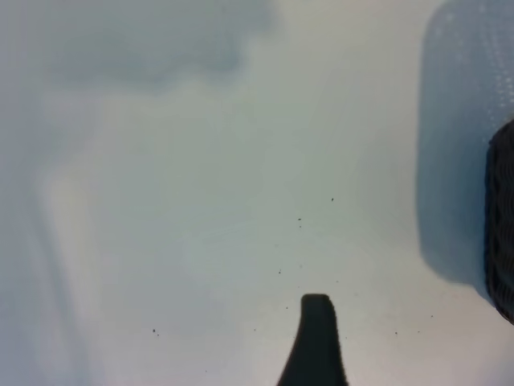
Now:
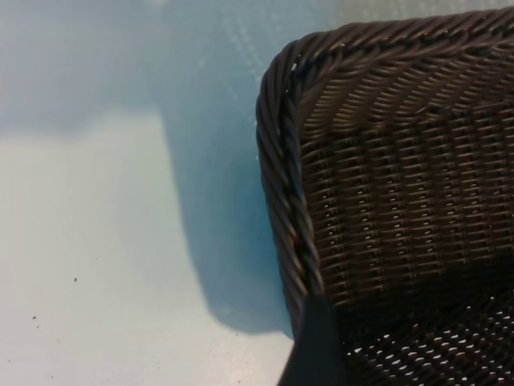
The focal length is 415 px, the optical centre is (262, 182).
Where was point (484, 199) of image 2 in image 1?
out of view
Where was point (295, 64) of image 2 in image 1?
out of view
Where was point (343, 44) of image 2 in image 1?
out of view
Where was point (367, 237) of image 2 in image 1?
out of view
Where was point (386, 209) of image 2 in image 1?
out of view
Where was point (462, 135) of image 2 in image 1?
out of view
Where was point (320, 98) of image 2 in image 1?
out of view
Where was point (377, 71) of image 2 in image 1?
out of view
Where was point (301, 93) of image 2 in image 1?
out of view
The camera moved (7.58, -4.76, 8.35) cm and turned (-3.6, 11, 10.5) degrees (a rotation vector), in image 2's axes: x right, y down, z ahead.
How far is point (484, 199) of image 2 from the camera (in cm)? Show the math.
In image 1: out of view, so can't triangulate
Estimated depth ≈ 29.1 cm
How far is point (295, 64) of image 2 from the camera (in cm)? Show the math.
In image 1: out of view, so can't triangulate
Estimated depth ≈ 17.5 cm
